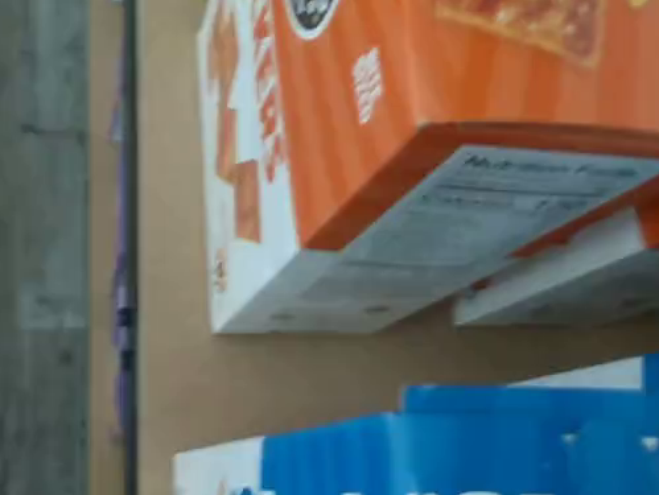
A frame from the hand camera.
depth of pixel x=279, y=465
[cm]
17.4 cm.
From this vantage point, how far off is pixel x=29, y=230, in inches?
40.5 in.
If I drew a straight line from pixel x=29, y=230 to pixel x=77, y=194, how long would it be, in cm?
7.8 cm.
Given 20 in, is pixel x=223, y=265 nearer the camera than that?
Yes.
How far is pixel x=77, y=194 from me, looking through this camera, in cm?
106.3 cm.
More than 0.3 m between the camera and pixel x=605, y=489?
No.
